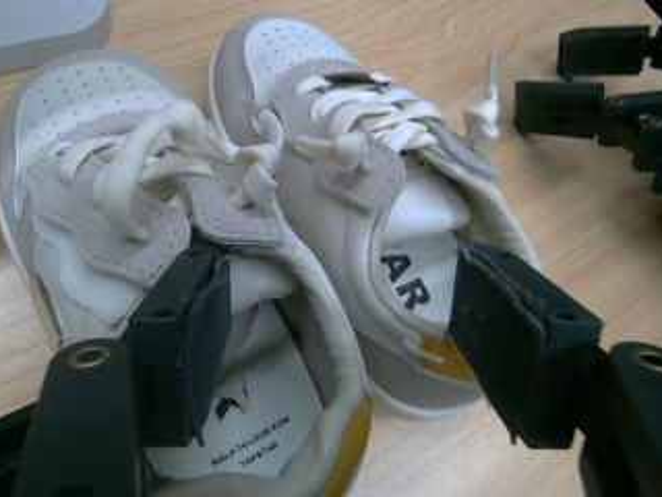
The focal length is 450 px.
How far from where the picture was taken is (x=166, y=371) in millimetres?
67

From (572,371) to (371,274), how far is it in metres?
0.054

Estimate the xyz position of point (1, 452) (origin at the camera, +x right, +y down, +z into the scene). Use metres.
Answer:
(-0.046, 0.028, 0.059)

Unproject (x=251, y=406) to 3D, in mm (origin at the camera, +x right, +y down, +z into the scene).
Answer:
(-21, 41, 116)

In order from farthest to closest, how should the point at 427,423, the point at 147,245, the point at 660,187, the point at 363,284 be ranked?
the point at 660,187 → the point at 427,423 → the point at 363,284 → the point at 147,245

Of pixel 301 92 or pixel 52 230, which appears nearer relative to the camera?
pixel 52 230

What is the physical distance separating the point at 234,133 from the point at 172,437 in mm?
107

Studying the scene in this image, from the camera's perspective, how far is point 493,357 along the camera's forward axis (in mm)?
84

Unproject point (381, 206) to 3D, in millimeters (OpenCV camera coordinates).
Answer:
(13, -11, 115)

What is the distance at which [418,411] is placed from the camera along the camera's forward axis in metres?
0.148

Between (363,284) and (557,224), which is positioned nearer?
(363,284)

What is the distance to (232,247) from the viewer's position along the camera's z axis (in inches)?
3.55

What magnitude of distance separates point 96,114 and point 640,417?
13.7cm

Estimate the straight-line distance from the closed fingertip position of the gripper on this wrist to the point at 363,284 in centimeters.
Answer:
0.7

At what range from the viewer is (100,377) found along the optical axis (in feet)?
0.190

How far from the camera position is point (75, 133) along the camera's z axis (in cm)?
11.5

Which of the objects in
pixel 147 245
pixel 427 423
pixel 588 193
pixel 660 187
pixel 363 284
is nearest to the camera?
pixel 147 245

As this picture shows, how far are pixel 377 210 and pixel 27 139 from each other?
0.321ft

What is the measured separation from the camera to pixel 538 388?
2.82 inches

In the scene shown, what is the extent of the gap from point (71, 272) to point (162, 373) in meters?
0.045

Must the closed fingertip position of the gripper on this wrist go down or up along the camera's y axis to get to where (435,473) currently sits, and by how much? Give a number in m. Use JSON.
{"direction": "down", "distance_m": 0.071}

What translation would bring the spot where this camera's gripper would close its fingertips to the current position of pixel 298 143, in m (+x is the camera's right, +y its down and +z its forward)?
(-0.011, -0.036, 0.009)

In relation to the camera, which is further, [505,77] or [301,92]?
[505,77]

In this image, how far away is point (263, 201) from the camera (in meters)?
0.089

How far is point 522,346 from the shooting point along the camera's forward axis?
0.075 metres

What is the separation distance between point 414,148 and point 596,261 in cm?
14.1

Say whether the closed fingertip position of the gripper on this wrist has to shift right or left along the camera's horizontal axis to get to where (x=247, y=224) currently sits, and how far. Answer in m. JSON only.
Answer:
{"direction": "left", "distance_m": 0.018}
